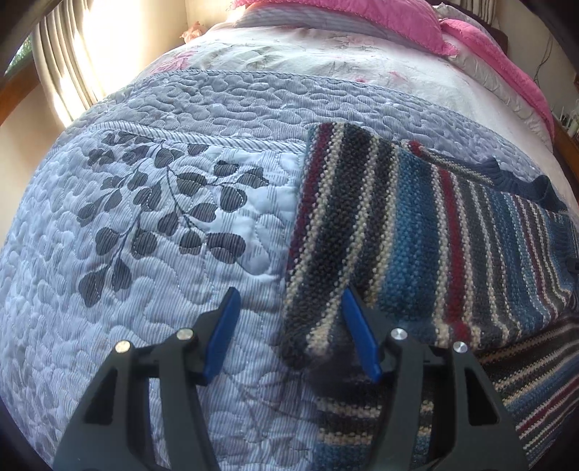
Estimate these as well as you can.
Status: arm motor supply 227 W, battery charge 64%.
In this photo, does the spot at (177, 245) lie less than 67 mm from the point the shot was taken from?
no
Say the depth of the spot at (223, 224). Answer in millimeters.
It's roughly 141 mm from the lens.
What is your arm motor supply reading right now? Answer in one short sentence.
My arm motor supply reads 227 W.
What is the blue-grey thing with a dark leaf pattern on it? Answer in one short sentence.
It is a quilted bed cover.
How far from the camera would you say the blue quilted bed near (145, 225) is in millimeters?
It's roughly 128 mm from the lens.
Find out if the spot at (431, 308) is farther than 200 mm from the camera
no
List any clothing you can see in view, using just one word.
Sweater
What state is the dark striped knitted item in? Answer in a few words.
Folded up
